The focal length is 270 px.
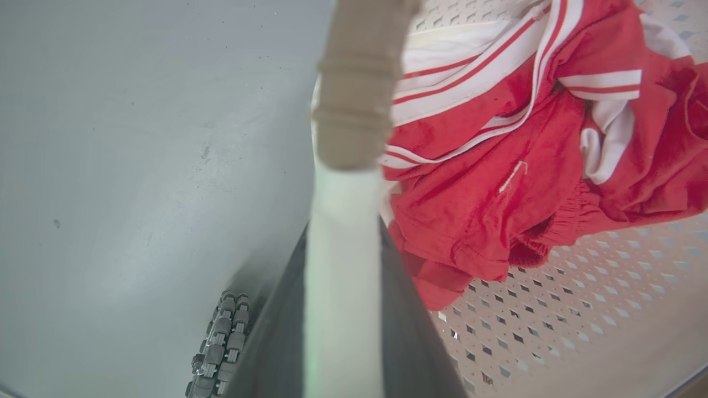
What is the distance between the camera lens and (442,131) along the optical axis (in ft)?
0.687

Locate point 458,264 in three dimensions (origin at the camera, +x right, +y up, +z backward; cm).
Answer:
(8.9, -6.2, -22.6)

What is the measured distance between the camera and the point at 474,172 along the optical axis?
0.212m

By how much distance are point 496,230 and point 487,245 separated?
0.048 ft

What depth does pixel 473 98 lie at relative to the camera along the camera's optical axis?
0.209m

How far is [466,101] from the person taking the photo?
20.9 cm

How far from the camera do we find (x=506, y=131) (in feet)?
0.675

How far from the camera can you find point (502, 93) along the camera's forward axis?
206mm

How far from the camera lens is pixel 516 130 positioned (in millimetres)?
209

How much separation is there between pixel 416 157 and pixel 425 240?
0.235 ft

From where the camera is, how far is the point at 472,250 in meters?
0.223

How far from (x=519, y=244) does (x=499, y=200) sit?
0.072m

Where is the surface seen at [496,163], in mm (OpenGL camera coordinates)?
(115, 21, -213)

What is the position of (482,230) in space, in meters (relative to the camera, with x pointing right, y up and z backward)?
(0.108, -0.033, -0.223)

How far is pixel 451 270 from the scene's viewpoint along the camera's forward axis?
0.235 metres
